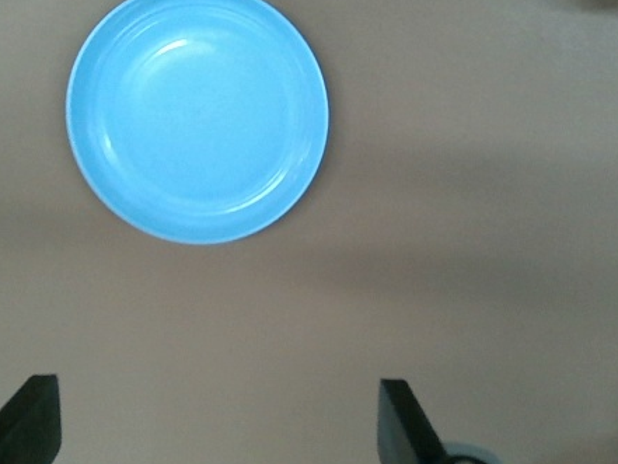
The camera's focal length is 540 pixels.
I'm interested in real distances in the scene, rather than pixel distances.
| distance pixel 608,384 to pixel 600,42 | 0.31 m |
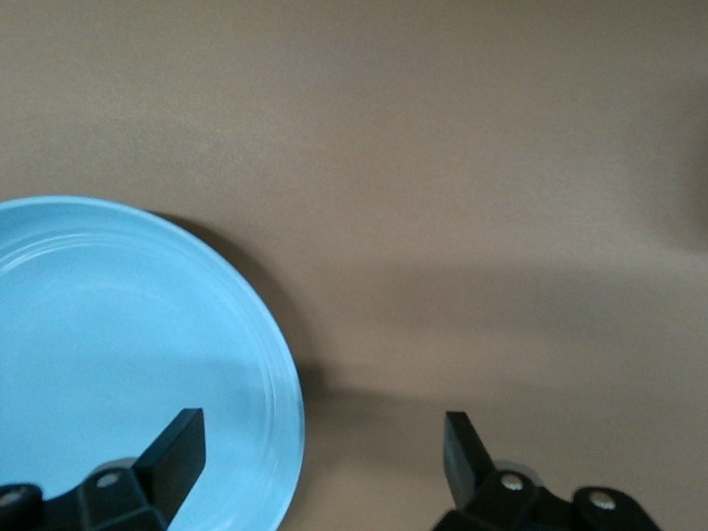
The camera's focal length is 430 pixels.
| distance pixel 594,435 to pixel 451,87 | 0.18 m |
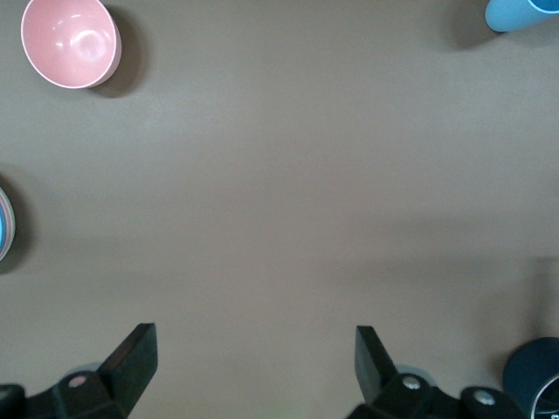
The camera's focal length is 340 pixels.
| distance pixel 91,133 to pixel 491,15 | 0.64 m |
